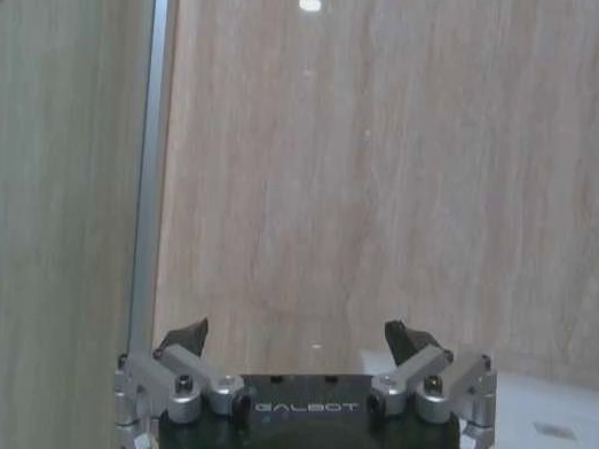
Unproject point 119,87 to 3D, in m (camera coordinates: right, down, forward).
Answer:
(-0.312, -0.178, 0.627)

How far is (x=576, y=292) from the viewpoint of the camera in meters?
0.682

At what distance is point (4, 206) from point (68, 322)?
171 millimetres

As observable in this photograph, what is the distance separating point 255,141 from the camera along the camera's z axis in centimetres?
67.9

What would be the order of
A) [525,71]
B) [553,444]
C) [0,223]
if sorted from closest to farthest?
[553,444] → [0,223] → [525,71]

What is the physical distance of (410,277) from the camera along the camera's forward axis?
2.247 ft

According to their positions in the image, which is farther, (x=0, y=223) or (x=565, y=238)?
(x=565, y=238)

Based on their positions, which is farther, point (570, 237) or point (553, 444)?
point (570, 237)

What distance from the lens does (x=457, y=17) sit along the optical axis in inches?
26.16

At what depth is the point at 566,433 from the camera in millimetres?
445

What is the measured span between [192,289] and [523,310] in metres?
0.604

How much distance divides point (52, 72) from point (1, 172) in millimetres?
150

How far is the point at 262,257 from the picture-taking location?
0.687 metres

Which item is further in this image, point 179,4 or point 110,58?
point 179,4

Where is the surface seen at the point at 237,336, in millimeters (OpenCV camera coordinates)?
(-117, 156, 693)

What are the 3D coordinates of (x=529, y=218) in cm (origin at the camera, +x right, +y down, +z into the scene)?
(40.9, -0.9, 67.7)

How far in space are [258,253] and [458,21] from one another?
0.476m

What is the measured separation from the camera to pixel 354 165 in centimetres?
67.7

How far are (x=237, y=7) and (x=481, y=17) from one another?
437 mm

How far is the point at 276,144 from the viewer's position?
679mm

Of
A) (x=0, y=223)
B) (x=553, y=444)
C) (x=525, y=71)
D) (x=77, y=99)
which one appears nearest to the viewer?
(x=553, y=444)

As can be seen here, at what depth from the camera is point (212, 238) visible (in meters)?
0.687

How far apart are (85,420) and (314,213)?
47.9 centimetres
